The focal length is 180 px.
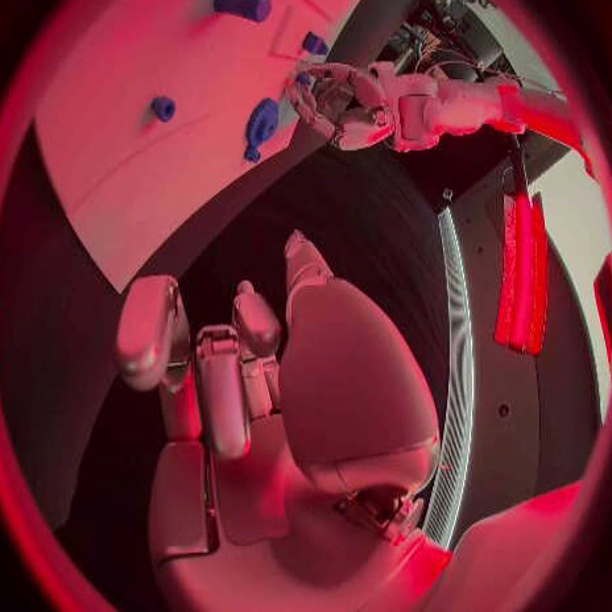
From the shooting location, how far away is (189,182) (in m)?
0.16

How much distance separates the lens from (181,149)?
0.395 feet

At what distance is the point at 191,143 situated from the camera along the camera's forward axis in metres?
0.13

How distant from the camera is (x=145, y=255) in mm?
153

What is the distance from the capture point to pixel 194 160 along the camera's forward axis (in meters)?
0.15

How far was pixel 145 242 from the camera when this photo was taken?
0.465ft

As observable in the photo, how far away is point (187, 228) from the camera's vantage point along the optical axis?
0.21 meters

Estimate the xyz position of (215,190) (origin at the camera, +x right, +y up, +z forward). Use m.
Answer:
(-0.135, 0.139, 0.225)

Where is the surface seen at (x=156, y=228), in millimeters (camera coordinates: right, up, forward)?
(-167, 70, 150)

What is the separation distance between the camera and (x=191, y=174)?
15.8cm

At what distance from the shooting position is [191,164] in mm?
147

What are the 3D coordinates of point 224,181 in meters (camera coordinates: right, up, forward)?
(-0.124, 0.154, 0.232)
